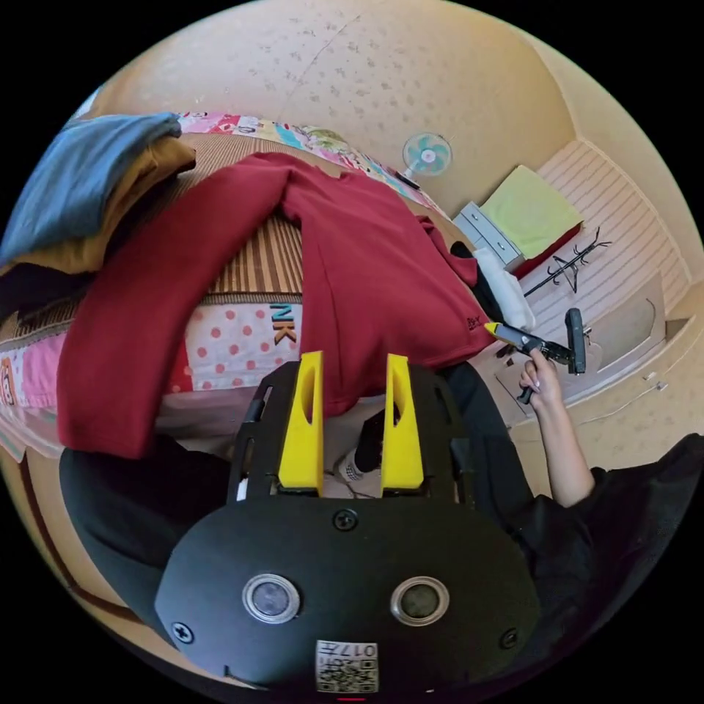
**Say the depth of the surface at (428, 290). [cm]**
36.2 centimeters

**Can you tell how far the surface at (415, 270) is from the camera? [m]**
0.352 meters

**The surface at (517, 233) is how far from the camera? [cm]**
155.2 centimeters

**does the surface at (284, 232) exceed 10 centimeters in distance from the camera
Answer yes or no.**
yes

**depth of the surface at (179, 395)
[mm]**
150 millimeters

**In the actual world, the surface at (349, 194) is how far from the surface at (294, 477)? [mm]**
550 millimeters

